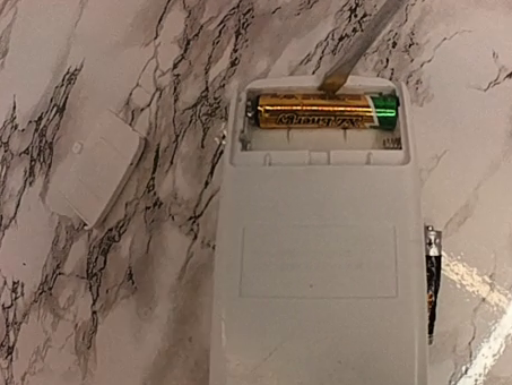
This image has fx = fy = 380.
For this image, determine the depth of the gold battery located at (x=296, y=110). approx. 10.7cm
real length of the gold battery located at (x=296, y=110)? approx. 4.1cm
